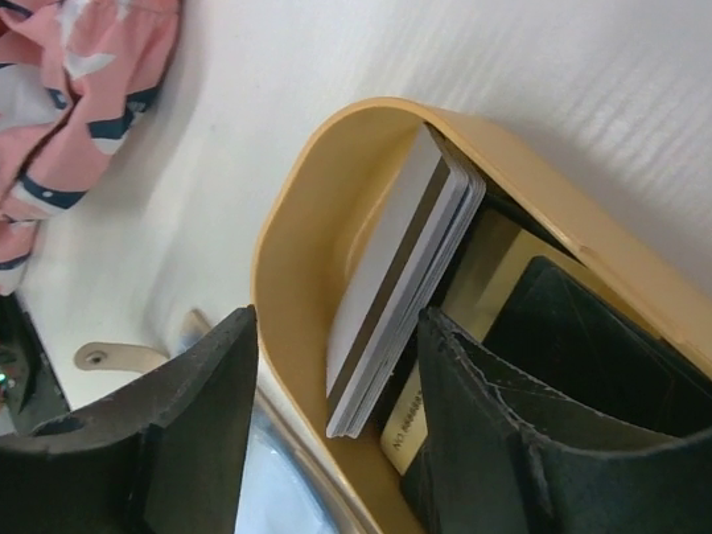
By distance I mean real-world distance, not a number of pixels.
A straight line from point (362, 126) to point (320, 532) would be 6.4 inches long.
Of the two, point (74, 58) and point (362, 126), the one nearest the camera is point (362, 126).
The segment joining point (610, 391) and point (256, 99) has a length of 7.5 inches.
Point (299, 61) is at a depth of 9.2 inches.
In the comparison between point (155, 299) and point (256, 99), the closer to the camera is point (256, 99).
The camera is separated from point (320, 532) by 9.1 inches.
